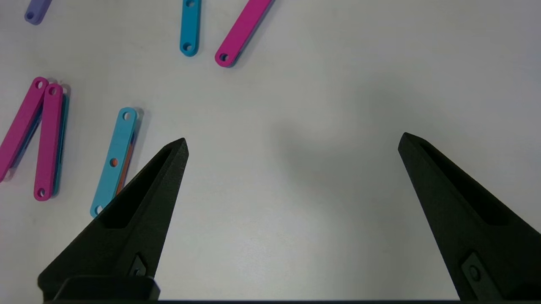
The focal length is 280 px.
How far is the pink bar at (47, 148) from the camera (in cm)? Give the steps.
Actual span ≈ 12.9 cm
Edge pixels: (42, 200), (55, 84)
Span in the image = √((55 - 42)² + (200 - 84)²) = 117 px
Distance from the camera = focal length · actual span / span in the image = 280 · 12.9 / 117 = 30.9 cm
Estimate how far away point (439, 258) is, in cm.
23.9
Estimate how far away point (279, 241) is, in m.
0.26
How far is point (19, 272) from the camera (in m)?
0.29
